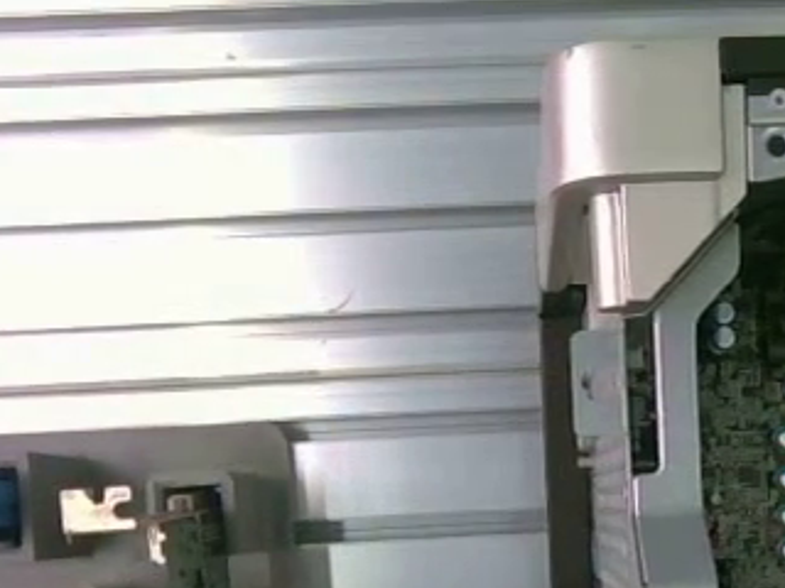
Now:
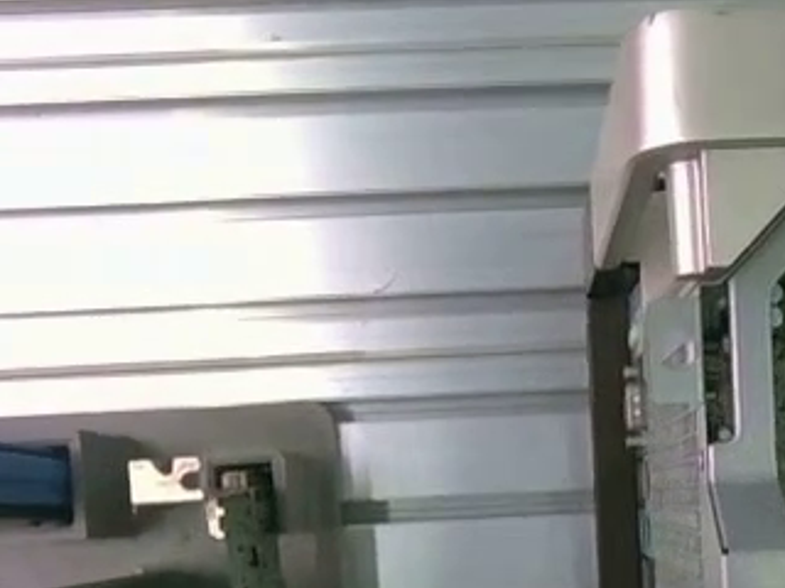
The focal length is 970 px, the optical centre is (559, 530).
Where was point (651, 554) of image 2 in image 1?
[599, 576]
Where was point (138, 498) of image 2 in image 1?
[70, 527]
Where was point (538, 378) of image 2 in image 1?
[496, 397]
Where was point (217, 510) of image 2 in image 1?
[158, 535]
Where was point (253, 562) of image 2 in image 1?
[198, 585]
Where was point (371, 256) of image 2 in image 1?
[328, 274]
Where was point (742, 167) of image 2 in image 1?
[661, 201]
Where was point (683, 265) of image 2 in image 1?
[605, 298]
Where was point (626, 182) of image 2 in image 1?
[554, 212]
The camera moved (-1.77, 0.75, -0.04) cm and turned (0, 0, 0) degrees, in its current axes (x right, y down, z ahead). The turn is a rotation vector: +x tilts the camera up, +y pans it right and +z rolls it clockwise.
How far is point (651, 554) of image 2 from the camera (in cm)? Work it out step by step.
Same point in image 1: (599, 576)
Lens distortion: small
Corrected for the turn = (599, 576) rotated by (0, 0, 0) degrees = (599, 576)
Parallax in x = 599 - 651 = -52 px
Pixels from centre = 599 - 559 = 40 px
Depth = (focal length * move right - pixels from centre * move ahead) / parallax = (970 * (-1.77) - 40 * (-0.04)) / (-52) = (-1716.9 - (-1.6)) / (-52) = -1715.3 / (-52) = 33.0 cm
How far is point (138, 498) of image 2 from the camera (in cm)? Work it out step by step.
Same point in image 1: (70, 527)
Lens distortion: small
Corrected for the turn = (70, 527) rotated by (0, 0, 0) degrees = (70, 527)
Parallax in x = 70 - 138 = -68 px
Pixels from centre = 70 - 559 = -489 px
Depth = (focal length * move right - pixels from centre * move ahead) / parallax = (970 * (-1.77) - (-489) * (-0.04)) / (-68) = (-1716.9 - 19.56) / (-68) = -1736.46 / (-68) = 25.5 cm
